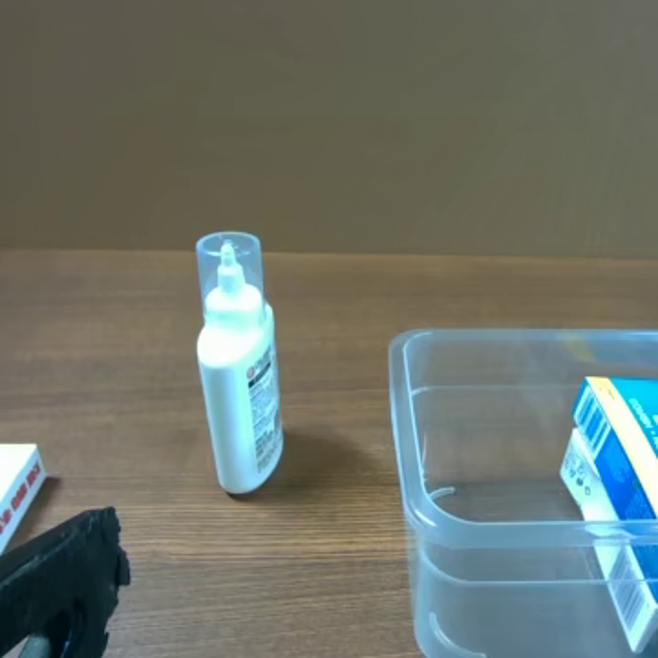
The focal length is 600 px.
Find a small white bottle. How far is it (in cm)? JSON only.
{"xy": [236, 339], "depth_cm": 28.6}
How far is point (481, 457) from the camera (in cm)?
34.1
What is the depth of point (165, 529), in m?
0.307
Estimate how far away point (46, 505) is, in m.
0.316
